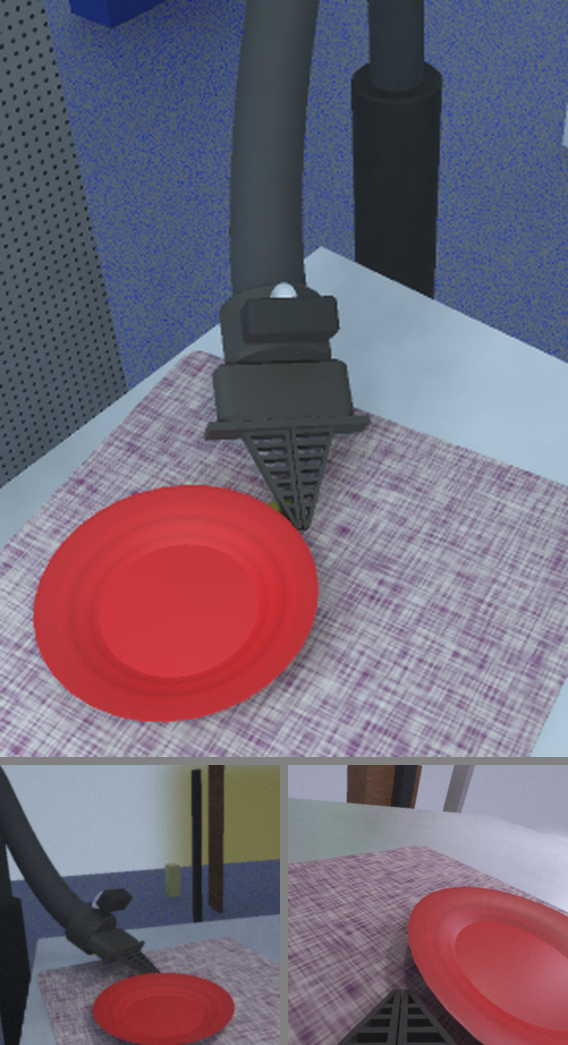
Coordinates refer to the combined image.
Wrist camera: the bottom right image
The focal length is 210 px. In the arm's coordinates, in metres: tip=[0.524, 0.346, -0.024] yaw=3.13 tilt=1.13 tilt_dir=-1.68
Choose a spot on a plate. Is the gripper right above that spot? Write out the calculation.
Plate: at (530, 984)
Spot straight below the gripper: (400, 1001)
Gap right in the image ≈ 0.085 m
Gap up in the image ≈ 0.020 m
Image right, in the arm's axes = (cos(yaw), sin(yaw)) = (cos(3.13), sin(3.13)) = (-1.000, 0.012)
Image up, in the arm's axes = (-sin(yaw), cos(yaw)) = (-0.012, -1.000)
Move = gap right * image right + gap up * image up = 0.085 * (-1.000, 0.012) + 0.020 * (-0.012, -1.000) = (-0.085, -0.019) m
Target = tip + move = (0.524, 0.346) + (-0.085, -0.019) = (0.439, 0.327) m
Distance to move = sqrt((-0.085)^2 + (-0.019)^2) = 0.087 m
Lined up (within 0.02 m)? 0.087 >= 0.02, so no
